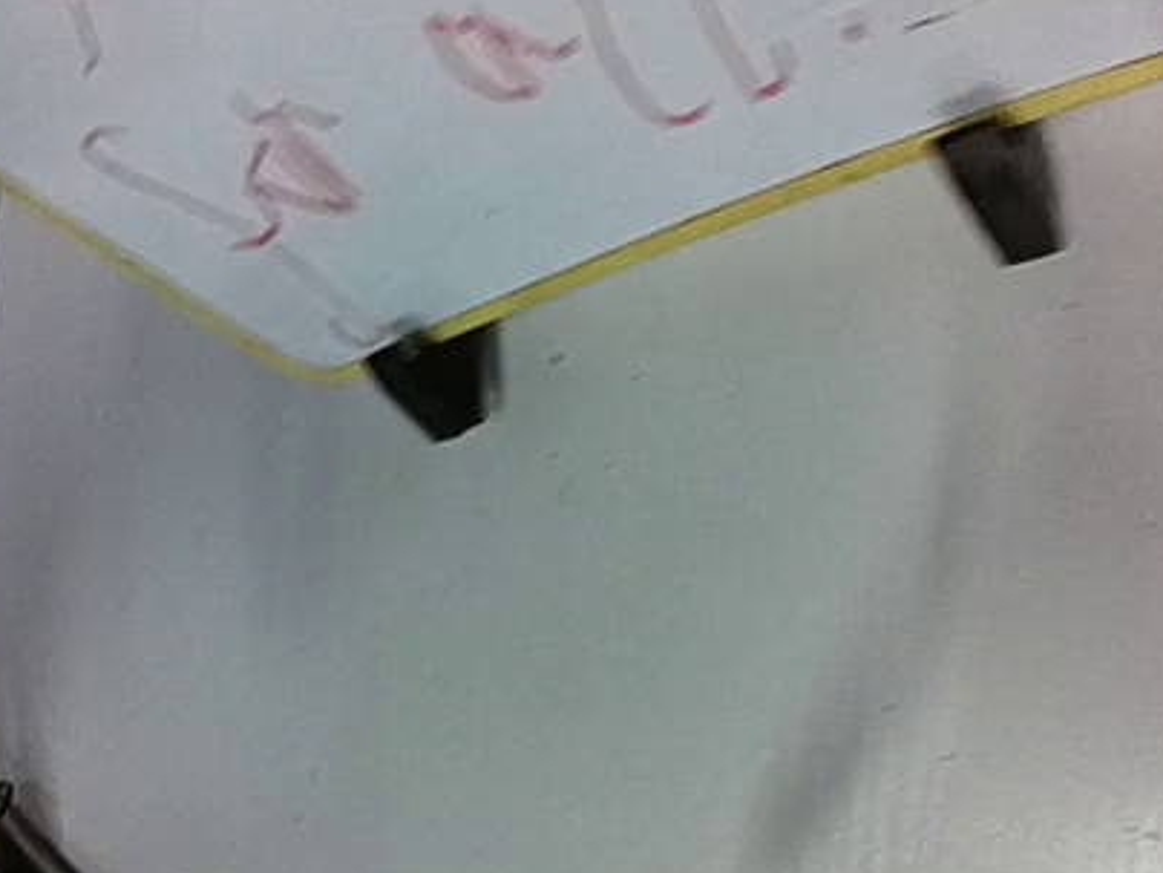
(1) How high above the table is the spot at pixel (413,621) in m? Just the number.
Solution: 0.000
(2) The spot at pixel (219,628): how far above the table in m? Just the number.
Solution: 0.000
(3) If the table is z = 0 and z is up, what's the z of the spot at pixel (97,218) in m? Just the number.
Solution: 0.102
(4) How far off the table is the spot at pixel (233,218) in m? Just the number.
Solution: 0.079
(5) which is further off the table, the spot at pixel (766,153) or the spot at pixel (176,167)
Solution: spot at pixel (176,167)
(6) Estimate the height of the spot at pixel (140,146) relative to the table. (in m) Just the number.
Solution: 0.106
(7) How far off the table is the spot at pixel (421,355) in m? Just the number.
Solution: 0.027
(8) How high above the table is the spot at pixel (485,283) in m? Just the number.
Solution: 0.030
